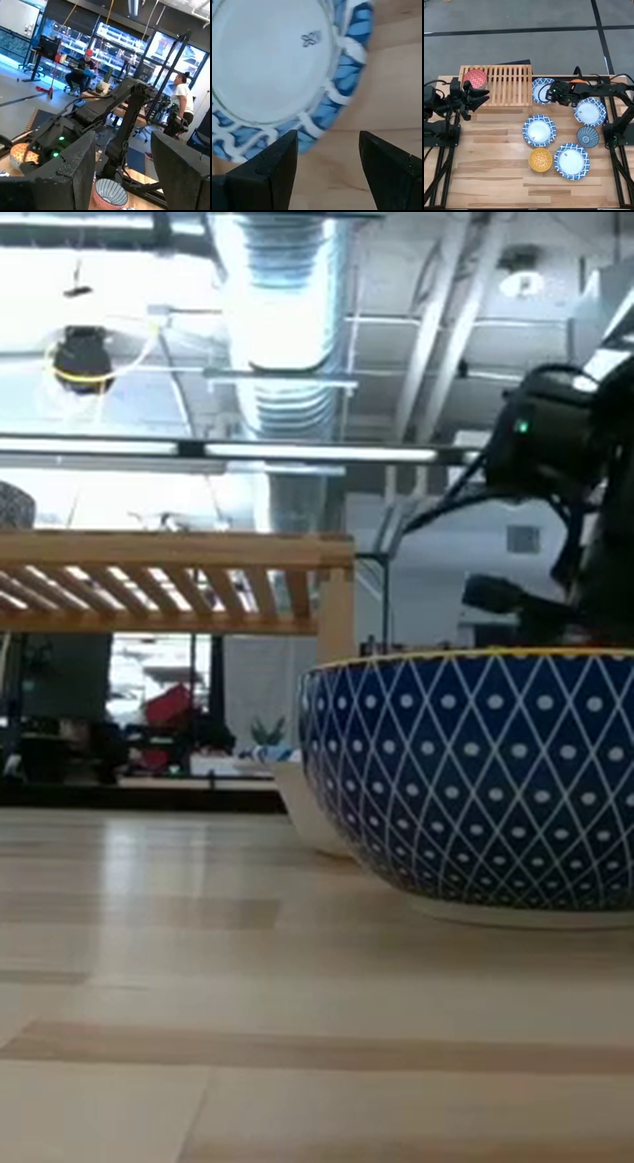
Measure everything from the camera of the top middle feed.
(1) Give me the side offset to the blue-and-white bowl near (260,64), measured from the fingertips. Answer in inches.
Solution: Left by 2.3 inches
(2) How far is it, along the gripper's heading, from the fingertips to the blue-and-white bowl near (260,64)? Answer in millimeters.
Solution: 80 millimeters
